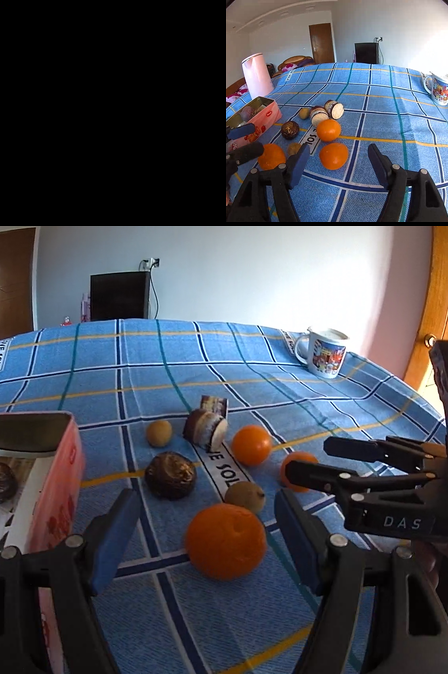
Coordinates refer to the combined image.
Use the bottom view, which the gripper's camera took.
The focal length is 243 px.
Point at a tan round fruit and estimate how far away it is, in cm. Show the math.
Position in the image: (158, 433)
Edges: (145, 435), (173, 433)
Apparent size = √((173 - 145)² + (435 - 433)²) = 28 px
Real size ≈ 2.5 cm
Distance from the camera = focal length × real size / apparent size = 243 × 2.5 / 28 = 21.7 cm
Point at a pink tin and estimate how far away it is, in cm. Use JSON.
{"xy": [53, 475], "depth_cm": 12.1}
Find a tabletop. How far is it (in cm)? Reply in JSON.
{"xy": [292, 380], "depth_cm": 41.4}
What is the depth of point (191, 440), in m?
0.221
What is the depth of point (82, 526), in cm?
14.1
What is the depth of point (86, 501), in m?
0.159
